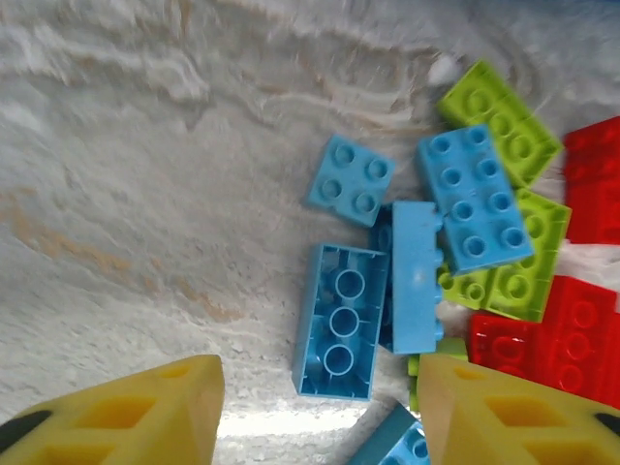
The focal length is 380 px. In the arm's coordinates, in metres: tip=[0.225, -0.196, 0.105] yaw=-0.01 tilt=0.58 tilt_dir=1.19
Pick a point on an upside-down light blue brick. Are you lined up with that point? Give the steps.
Upside-down light blue brick: at (341, 323)
Going straight down, the gripper lands at: (277, 325)
Offset right in the image ≈ 0.026 m
Offset up in the image ≈ 0.003 m
Image right, in the arm's axes = (cos(yaw), sin(yaw)) = (cos(-0.01), sin(-0.01)) = (1.000, -0.010)
Image up, in the arm's axes = (-sin(yaw), cos(yaw)) = (0.010, 1.000)
Move = offset right × image right + offset up × image up = 0.026 × (1.000, -0.010) + 0.003 × (0.010, 1.000) = (0.026, 0.003) m
Goal = tip + move = (0.225, -0.196) + (0.026, 0.003) = (0.251, -0.193) m
Length of the move = √(0.026² + 0.003²) = 0.026 m
Lined up (within 0.02 m)? 0.026 ≥ 0.02, so no
